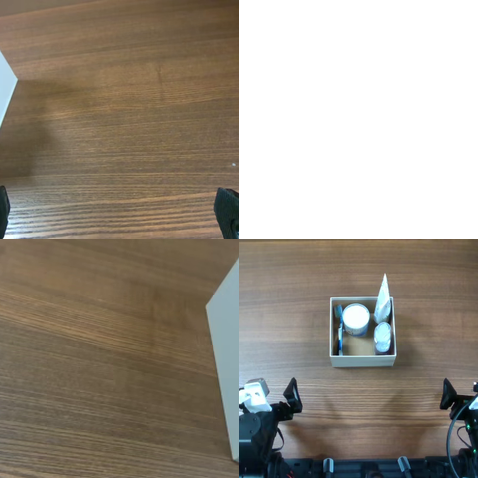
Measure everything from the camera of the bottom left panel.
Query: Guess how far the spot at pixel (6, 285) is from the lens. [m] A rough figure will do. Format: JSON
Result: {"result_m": 0.31}
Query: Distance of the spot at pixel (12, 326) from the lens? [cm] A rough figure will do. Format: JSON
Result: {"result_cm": 28}
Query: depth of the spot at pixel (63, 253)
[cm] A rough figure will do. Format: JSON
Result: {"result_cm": 37}
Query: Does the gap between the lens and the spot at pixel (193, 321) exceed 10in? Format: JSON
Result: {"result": true}
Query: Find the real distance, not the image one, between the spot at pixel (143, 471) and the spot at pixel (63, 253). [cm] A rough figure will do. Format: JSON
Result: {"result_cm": 24}
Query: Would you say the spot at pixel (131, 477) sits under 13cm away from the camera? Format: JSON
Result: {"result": false}
